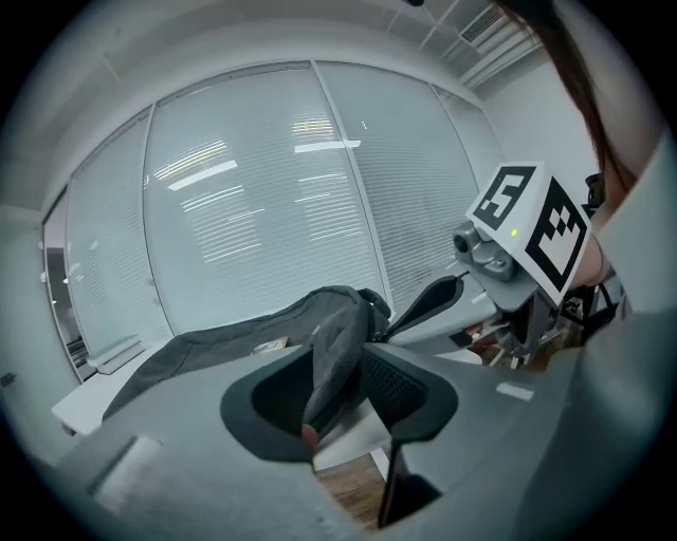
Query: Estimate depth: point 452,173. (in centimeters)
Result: Estimated at 89.1 centimeters.
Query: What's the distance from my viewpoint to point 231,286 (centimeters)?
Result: It's about 61.2 centimeters away.
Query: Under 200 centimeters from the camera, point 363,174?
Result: yes
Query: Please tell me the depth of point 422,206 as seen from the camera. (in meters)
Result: Its depth is about 0.830 meters.
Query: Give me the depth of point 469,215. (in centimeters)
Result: Its depth is about 11.6 centimeters.
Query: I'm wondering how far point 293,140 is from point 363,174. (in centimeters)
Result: Straight line: 38.7 centimeters.
